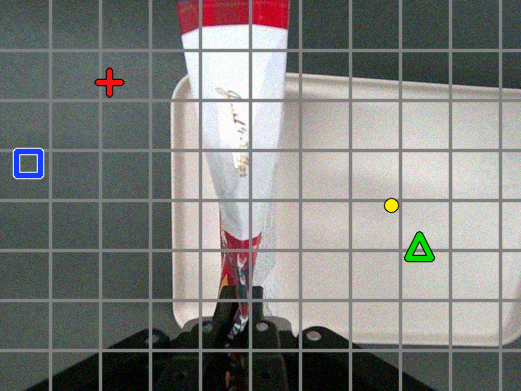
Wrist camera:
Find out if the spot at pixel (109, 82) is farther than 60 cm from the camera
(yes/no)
No
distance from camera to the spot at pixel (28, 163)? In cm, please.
About 29.7 cm
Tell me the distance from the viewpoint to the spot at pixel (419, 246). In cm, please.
About 32.9 cm
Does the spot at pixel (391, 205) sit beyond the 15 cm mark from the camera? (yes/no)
Yes
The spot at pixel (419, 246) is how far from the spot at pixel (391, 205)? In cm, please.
About 5.6 cm
